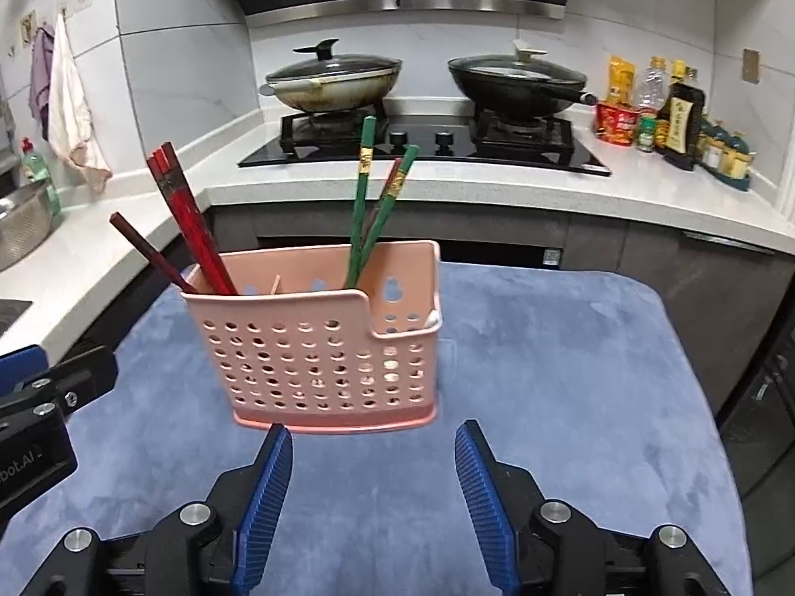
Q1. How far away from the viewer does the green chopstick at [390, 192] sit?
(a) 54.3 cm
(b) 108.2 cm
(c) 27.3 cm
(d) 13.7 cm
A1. c

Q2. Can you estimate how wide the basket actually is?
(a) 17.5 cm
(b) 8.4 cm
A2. a

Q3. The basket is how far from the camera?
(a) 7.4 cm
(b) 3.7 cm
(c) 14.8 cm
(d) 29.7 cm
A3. d

